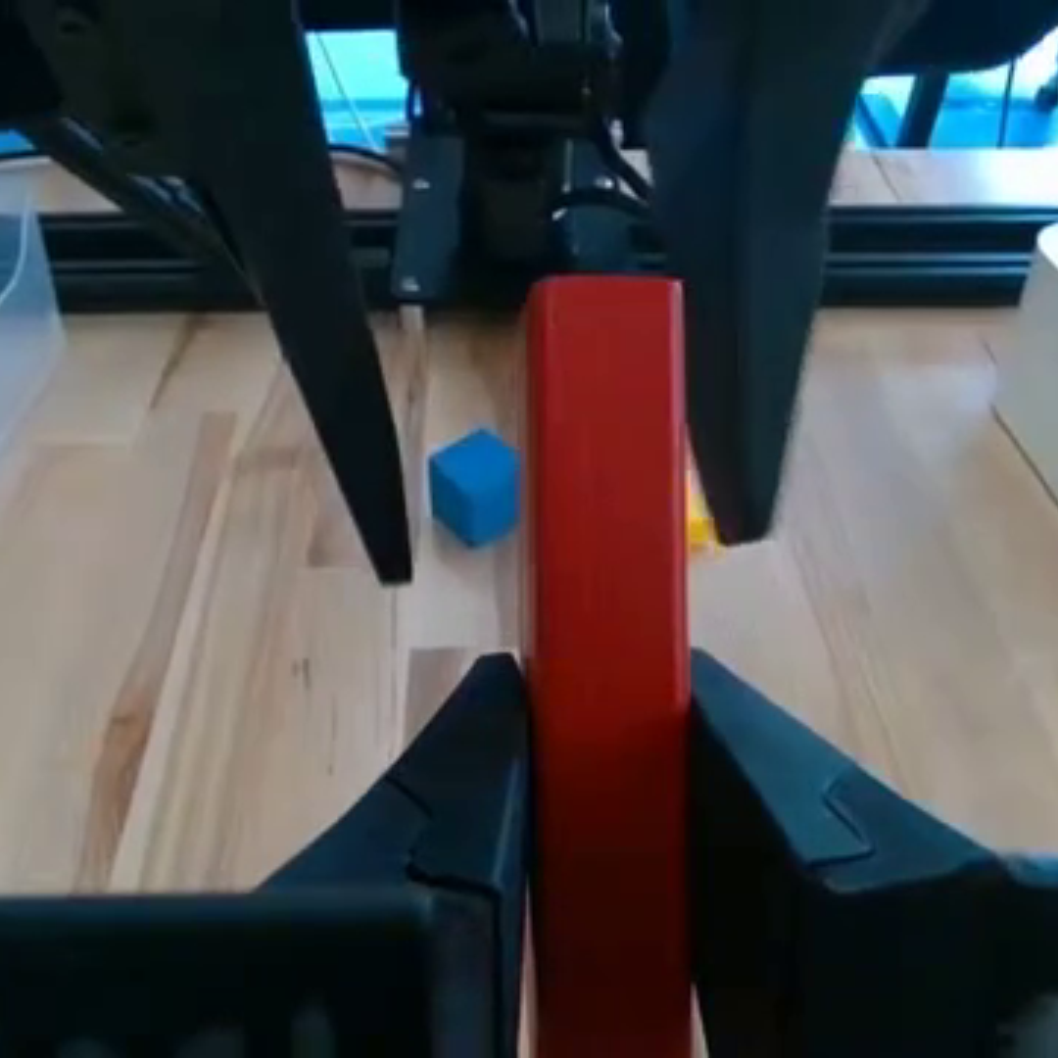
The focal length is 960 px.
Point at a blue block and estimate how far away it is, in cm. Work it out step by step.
Location: (474, 465)
Endpoints: (474, 433), (474, 545)
Apparent span = 545 - 433 = 112 px
Physical span ≈ 4.6 cm
Depth = focal length · physical span / apparent span = 960 · 4.6 / 112 = 39.4 cm
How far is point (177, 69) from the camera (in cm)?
9.8
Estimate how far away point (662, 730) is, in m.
0.088
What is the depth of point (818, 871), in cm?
6.0
